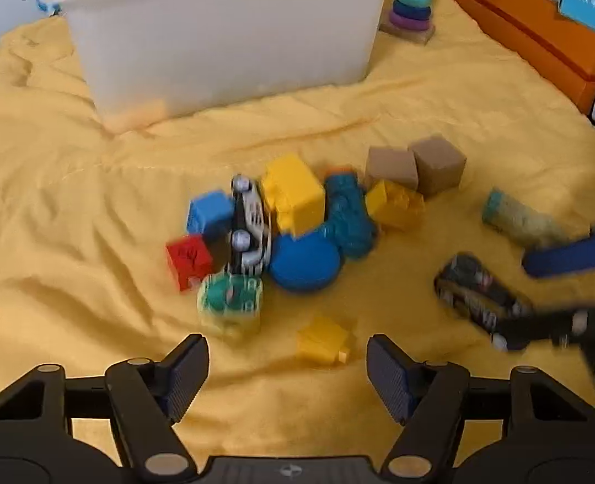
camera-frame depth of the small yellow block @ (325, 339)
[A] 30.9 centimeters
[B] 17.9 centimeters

B

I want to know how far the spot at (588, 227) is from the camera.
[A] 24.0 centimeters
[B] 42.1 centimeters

A

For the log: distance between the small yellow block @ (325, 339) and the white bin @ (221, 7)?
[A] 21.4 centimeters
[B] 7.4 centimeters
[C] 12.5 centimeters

A

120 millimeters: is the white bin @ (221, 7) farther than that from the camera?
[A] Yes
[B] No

A

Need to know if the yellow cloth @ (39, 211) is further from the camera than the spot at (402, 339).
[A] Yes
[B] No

A

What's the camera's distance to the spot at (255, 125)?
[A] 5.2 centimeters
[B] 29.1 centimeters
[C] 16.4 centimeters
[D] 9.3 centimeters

B

